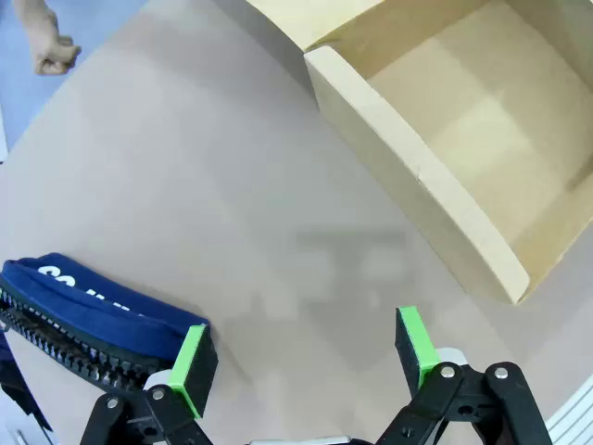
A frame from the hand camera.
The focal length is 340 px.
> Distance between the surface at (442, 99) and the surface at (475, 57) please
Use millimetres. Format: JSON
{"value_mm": 61}
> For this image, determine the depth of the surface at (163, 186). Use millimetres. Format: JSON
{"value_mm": 275}
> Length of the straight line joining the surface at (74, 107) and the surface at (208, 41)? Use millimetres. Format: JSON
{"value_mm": 175}
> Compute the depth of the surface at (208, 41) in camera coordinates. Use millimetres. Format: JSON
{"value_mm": 287}
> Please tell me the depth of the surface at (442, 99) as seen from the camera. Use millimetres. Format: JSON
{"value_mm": 246}
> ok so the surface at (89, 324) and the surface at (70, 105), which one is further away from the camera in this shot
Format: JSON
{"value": "surface at (70, 105)"}
